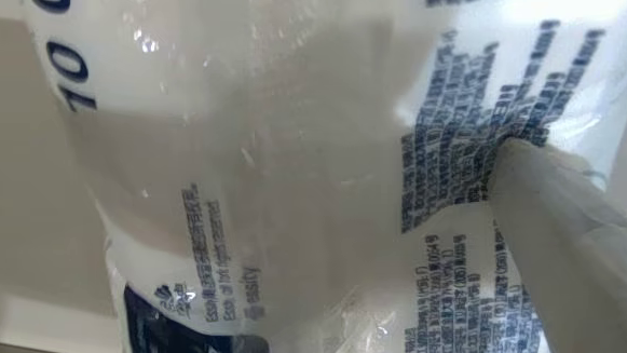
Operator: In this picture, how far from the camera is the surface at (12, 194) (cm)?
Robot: 18.8 centimetres
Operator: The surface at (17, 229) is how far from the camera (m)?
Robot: 0.195 metres
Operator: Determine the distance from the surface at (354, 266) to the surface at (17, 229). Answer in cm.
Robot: 10.4 centimetres
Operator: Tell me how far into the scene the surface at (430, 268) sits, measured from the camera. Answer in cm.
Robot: 15.7 centimetres
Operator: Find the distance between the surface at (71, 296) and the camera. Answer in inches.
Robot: 8.2 inches
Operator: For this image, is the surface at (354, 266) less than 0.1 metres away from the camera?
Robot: No
